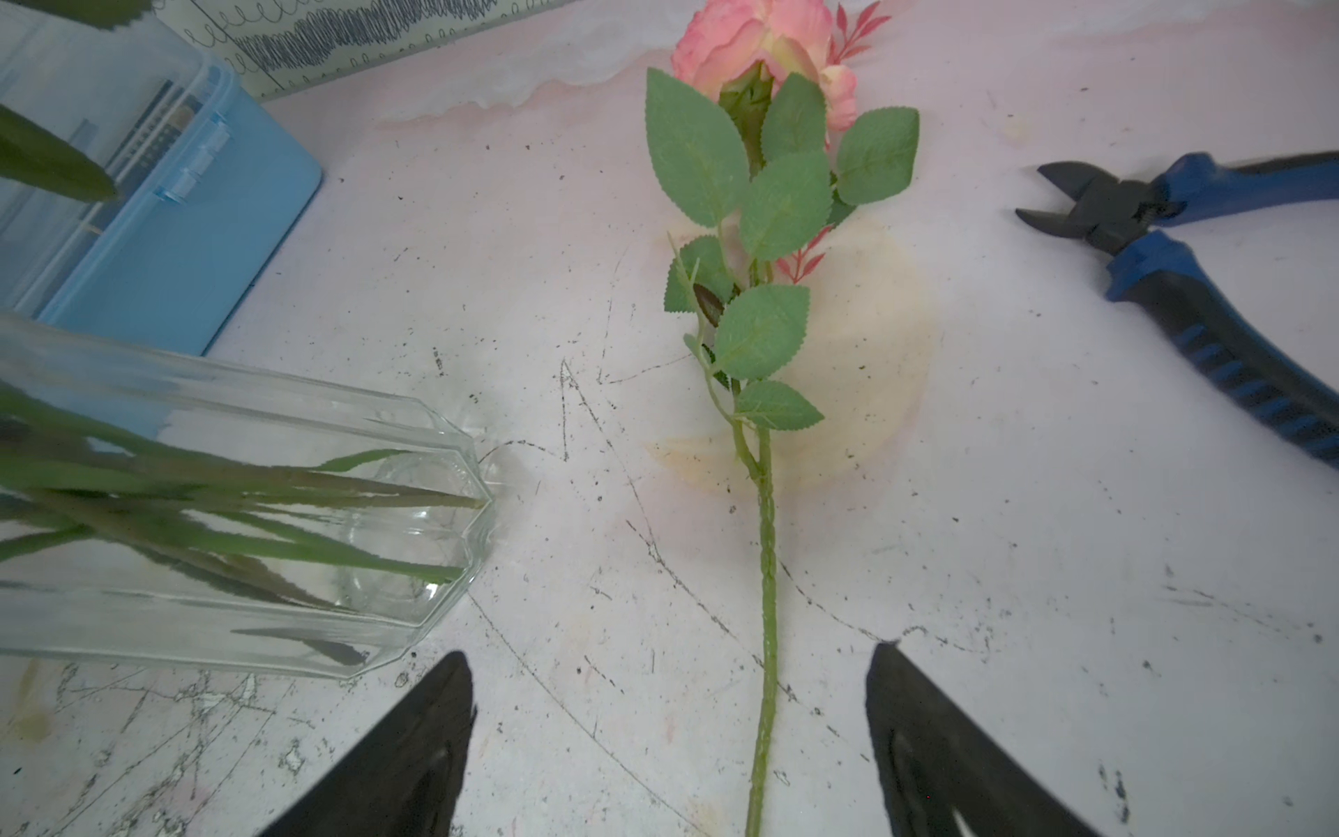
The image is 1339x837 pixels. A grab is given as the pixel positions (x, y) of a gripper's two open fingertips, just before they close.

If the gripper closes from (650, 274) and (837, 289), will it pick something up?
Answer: Yes

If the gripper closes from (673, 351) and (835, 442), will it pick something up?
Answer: Yes

